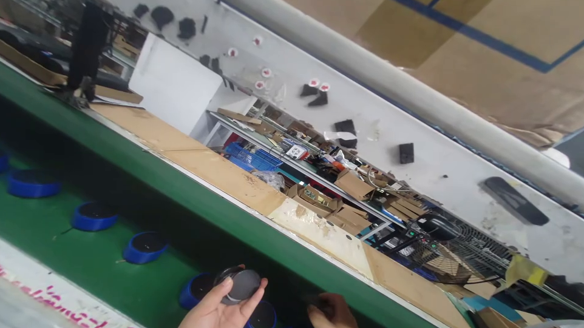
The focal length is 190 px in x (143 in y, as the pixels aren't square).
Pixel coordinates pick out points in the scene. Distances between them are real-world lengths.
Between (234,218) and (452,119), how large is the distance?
57.6 centimetres

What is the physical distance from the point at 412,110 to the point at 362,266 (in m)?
0.821

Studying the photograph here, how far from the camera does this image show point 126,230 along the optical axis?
346 millimetres

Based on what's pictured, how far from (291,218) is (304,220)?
0.079m

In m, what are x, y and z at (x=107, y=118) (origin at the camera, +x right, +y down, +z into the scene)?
(-0.681, -0.218, 0.721)

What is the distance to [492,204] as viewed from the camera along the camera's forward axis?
0.109 meters

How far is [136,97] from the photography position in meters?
1.007

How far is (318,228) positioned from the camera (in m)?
0.771

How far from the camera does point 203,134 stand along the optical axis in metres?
2.293

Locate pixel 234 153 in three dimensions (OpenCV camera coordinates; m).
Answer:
(-0.763, -0.169, 2.555)

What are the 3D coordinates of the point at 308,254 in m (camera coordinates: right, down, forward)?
(0.054, 0.388, 0.565)

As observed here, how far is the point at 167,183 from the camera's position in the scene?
0.549 metres

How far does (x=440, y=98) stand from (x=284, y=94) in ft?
0.275

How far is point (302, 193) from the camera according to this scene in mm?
1985

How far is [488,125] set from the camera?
0.104 metres

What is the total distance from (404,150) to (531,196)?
0.247 feet

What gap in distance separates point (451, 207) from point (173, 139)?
0.975m

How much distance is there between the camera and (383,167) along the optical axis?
0.389 feet
